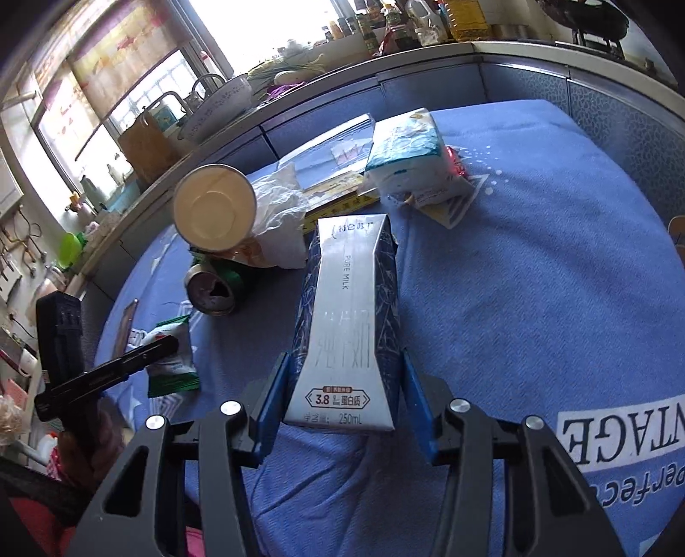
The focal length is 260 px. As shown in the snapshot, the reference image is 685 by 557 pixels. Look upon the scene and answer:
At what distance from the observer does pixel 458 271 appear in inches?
6.97

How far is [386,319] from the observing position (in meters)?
0.116

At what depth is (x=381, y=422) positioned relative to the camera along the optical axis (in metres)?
0.090

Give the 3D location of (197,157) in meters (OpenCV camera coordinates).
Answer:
(-0.469, -0.429, 0.661)

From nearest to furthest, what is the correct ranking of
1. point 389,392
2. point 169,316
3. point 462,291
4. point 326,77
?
point 389,392 < point 462,291 < point 169,316 < point 326,77

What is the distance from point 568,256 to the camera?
0.135 m

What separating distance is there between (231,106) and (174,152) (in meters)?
0.593

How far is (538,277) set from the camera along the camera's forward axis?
0.145 m

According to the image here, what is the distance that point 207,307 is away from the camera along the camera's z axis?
239mm

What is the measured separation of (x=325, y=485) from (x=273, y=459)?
1.74 inches

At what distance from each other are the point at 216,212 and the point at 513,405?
0.246 m

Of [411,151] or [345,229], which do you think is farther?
[411,151]

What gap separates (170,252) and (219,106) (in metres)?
0.548

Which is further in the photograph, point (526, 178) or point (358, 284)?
point (526, 178)

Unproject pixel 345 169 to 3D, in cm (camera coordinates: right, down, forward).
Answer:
(0.1, -16.8, 32.9)

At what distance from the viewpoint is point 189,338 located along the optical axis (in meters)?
0.226

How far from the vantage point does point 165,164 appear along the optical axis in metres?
1.000

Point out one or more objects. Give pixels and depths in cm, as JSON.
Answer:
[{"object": "dark blue milk carton", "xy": [347, 316], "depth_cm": 11.5}, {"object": "tissue pack", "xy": [406, 154], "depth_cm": 17.8}, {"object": "yellow flat box", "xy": [337, 202], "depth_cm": 23.1}]
